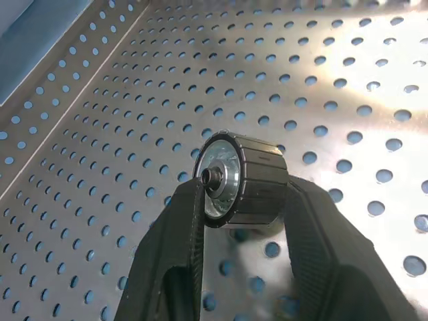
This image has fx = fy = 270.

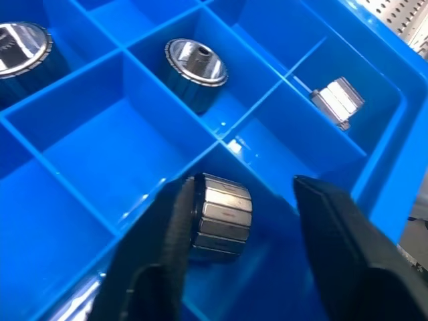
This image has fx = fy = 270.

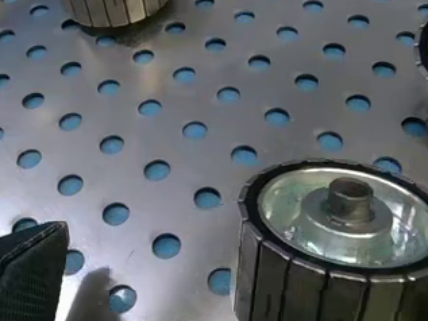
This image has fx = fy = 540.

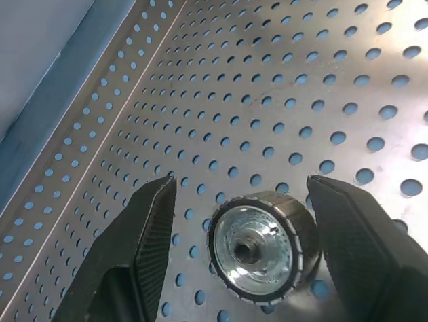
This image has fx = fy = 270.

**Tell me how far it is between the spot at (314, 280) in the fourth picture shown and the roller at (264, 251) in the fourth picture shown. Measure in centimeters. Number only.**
2.9

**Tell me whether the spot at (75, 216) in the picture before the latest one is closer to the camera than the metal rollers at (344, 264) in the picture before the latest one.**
no

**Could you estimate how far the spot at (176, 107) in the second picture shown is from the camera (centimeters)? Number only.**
11.0

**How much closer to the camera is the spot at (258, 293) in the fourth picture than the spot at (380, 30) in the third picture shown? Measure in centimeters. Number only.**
6.5

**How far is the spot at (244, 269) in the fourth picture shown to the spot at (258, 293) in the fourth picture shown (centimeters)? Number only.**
0.9

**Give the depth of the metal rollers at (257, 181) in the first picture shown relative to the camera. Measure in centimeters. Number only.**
8.9

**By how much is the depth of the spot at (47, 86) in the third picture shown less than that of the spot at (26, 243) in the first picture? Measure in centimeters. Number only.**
2.7

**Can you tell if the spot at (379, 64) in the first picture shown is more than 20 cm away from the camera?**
no

